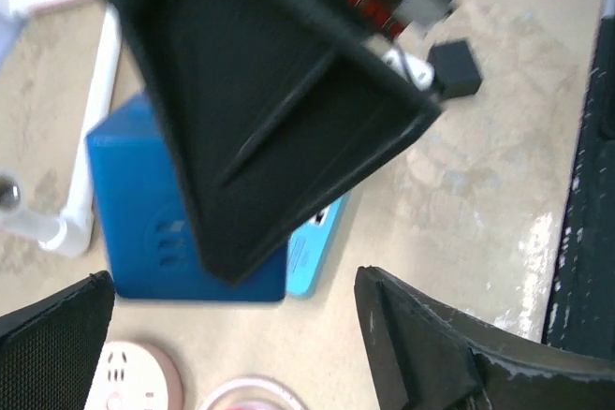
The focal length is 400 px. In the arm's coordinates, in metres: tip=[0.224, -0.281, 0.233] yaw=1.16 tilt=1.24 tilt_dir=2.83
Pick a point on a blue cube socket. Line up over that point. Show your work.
Blue cube socket: pixel (154, 262)
Spot straight below the gripper: (240, 273)
Offset right in the image ≈ -0.018 m
Offset up in the image ≈ -0.002 m
Image right, in the arm's axes = (cos(yaw), sin(yaw)) = (cos(1.16), sin(1.16)) = (0.399, 0.917)
Image up, in the arm's axes = (-sin(yaw), cos(yaw)) = (-0.917, 0.399)
Move = offset right × image right + offset up × image up = -0.018 × (0.399, 0.917) + (-0.002) × (-0.917, 0.399) = (-0.005, -0.017) m
New position = tip + move = (0.224, -0.281) + (-0.005, -0.017) = (0.219, -0.298) m
Length of the move = √((-0.005)² + (-0.017)²) = 0.018 m
Lined up before moving (within 0.02 m)? 0.018 < 0.02, so yes
